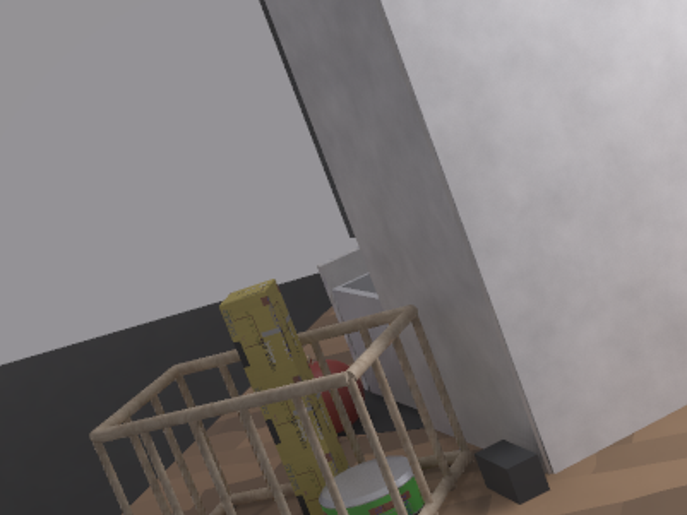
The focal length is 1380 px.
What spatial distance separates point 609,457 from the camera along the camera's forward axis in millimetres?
1073

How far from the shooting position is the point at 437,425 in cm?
126.8

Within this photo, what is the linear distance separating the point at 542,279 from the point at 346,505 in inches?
9.16

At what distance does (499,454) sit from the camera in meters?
1.08

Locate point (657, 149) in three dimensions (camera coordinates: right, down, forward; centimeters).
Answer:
(24.5, -8.4, 109.7)

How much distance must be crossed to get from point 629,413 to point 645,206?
0.536 feet

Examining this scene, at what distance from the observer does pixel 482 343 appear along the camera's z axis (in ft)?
3.59

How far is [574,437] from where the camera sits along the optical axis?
1.08 m

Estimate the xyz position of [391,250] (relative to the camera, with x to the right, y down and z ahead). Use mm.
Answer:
(41, -6, 1191)

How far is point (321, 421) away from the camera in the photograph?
1161 mm

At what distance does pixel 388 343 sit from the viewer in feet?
3.53

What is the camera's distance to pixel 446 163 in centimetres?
103.4

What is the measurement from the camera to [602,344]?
1.09m

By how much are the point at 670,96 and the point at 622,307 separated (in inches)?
6.65

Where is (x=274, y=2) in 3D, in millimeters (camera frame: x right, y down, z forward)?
(-59, -220, 1198)
